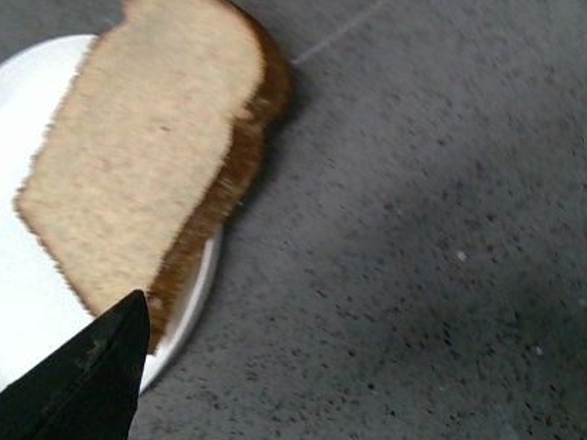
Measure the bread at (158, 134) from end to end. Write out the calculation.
Real size: about 13.4 cm
Opposite edges: (71, 286), (233, 5)
Size in pixels = sqrt((233 - 71)^2 + (286 - 5)^2) = 324 px
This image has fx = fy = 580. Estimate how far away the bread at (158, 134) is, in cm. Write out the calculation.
Depth = focal length * real size / size in pixels = 580 * 13.4 / 324 = 24.0 cm
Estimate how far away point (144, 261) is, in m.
0.220
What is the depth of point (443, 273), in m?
0.207
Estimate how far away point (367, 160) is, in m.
0.229
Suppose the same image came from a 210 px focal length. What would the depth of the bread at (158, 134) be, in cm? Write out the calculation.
Depth = focal length * real size / size in pixels = 210 * 13.4 / 324 = 8.7 cm
